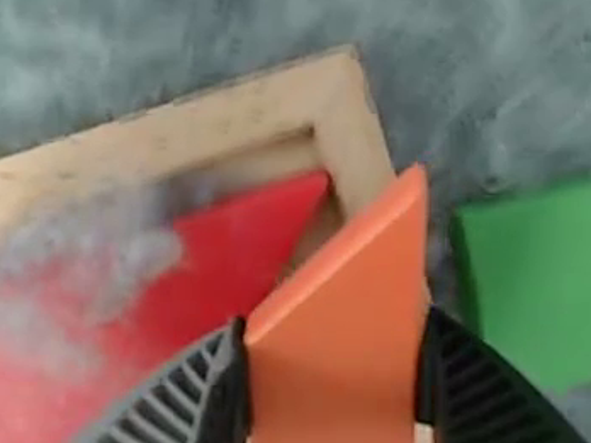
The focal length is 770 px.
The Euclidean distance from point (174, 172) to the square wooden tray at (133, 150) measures 0.7 centimetres.
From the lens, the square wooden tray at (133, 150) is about 11.4 centimetres away.
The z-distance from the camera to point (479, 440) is 9.5 centimetres.
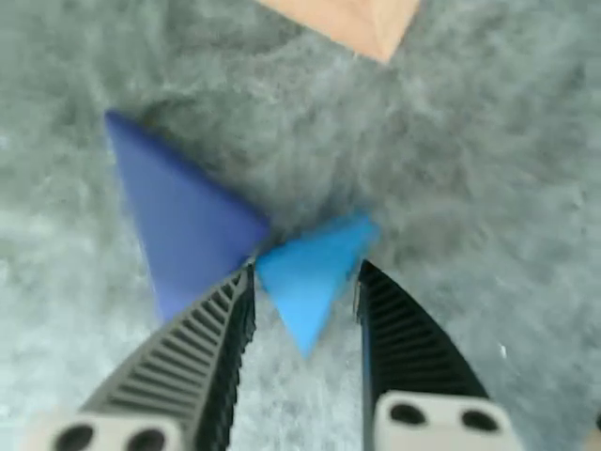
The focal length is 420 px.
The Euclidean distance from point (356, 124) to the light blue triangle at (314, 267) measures 4.0 centimetres.
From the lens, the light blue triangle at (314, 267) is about 11.7 centimetres away.
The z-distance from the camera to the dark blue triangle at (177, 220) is 11.4 centimetres.
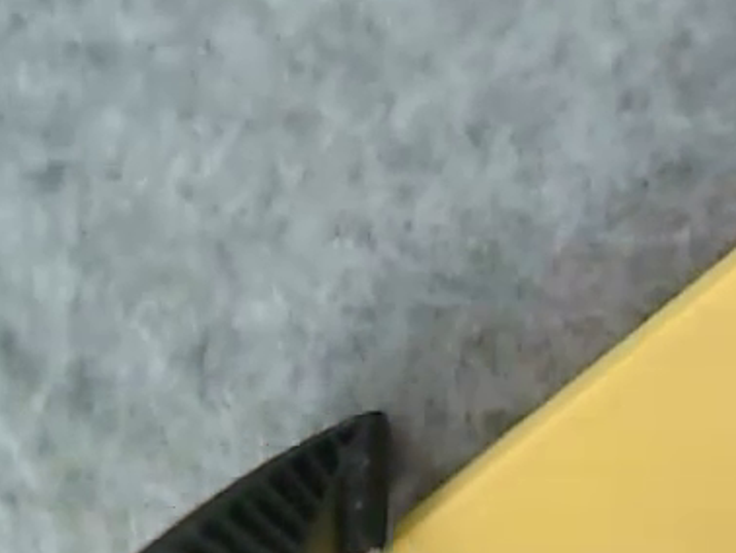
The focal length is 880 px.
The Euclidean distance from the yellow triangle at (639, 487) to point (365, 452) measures 3.5 centimetres.
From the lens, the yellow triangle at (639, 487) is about 10.8 centimetres away.
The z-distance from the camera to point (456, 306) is 11.7 centimetres.
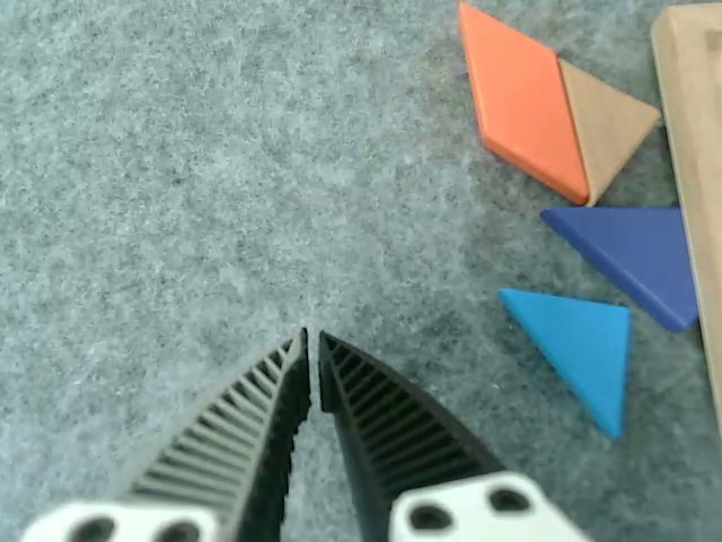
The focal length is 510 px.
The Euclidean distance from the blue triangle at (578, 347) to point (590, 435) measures 2.3 centimetres.
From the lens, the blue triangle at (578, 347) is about 13.0 centimetres away.
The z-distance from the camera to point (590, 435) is 13.2 centimetres.
